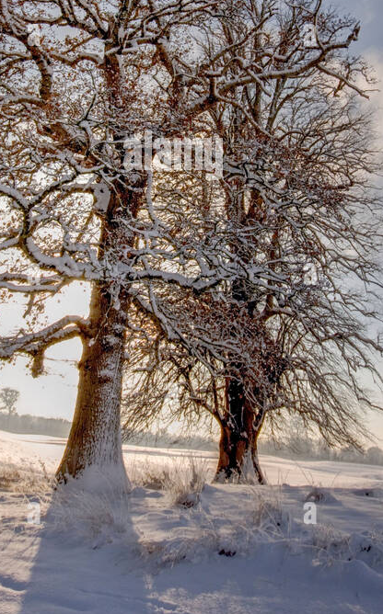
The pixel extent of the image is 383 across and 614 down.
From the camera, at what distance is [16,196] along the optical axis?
754 cm

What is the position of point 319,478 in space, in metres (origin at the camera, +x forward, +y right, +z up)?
(17.78, 3.72, -4.83)

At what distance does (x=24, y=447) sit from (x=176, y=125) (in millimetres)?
21218

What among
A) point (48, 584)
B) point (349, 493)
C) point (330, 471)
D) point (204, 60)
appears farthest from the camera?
point (330, 471)

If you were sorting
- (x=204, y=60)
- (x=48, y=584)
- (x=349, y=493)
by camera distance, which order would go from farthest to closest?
(x=204, y=60) → (x=349, y=493) → (x=48, y=584)

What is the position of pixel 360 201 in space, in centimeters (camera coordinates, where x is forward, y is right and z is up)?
(1282, 391, 247)

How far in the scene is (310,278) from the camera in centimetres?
1078

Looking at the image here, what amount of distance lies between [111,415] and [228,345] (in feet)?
7.55

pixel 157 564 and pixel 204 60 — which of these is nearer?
pixel 157 564

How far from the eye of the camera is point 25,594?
473 centimetres

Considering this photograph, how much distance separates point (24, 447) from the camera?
27.0 metres

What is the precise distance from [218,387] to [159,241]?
5.65 meters

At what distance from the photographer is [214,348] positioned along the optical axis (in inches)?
375

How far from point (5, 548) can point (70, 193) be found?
518 centimetres

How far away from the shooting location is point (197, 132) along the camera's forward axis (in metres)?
10.5

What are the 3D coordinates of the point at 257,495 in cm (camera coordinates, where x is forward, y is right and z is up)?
(693, 74, -208)

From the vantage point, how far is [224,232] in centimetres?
897

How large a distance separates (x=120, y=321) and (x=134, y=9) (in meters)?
6.04

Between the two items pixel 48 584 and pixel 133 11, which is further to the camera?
pixel 133 11

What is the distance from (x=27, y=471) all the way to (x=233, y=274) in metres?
6.40

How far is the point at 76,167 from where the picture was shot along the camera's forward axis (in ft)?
27.2

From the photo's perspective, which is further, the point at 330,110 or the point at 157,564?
the point at 330,110

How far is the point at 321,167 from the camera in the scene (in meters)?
12.2
